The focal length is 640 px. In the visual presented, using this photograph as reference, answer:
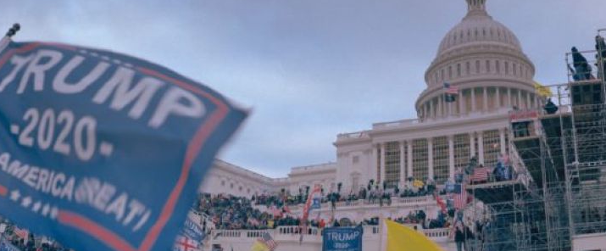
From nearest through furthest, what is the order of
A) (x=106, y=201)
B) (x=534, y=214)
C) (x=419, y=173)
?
(x=106, y=201)
(x=534, y=214)
(x=419, y=173)

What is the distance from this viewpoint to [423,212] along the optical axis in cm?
4262

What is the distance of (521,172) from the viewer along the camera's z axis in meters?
34.1

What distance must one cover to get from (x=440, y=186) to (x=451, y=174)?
1390cm

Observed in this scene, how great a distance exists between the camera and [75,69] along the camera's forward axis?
371 centimetres

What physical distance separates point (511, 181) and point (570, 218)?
5074 mm

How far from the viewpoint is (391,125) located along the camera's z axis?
76.7 metres

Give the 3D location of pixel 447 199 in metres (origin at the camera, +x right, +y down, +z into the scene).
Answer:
(8.68, 4.52, 39.25)

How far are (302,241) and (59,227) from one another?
32674mm

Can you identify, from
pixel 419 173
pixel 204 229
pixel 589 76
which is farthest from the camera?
pixel 419 173

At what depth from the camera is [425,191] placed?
49439 millimetres

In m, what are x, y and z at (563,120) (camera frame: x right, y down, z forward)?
(11.45, -0.17, 29.10)

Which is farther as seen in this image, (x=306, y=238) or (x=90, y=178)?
(x=306, y=238)

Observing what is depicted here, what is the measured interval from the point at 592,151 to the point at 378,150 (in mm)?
45414

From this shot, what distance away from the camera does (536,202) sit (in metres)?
32.4

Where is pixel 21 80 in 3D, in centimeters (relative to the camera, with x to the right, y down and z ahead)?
(-170, -27, 382)

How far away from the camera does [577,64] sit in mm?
27373

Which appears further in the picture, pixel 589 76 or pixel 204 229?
pixel 204 229

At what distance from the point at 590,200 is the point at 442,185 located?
2895 cm

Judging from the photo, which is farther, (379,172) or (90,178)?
(379,172)

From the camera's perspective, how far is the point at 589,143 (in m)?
30.4

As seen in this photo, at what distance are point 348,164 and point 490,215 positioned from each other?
45.9 metres

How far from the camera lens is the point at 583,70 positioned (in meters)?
27.6
